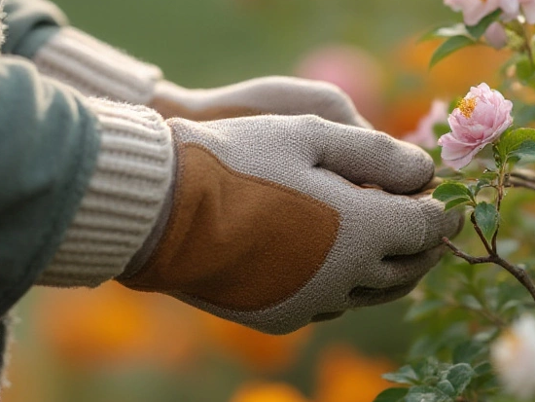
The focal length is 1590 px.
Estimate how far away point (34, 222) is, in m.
0.778
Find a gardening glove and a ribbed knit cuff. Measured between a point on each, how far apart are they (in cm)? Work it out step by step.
Gardening glove: pixel (291, 221), depth ≈ 87.6 cm
Ribbed knit cuff: pixel (115, 196), depth ≈ 81.0 cm
Gap in the image plane ≈ 8.6 cm
Depth gap = 87.6 − 81.0 = 6.6 cm
Total distance = √(gap in the image plane² + depth gap²) = √(8.6² + 6.6²) = 10.8 cm
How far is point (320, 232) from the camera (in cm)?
88.1
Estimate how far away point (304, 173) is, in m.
0.883
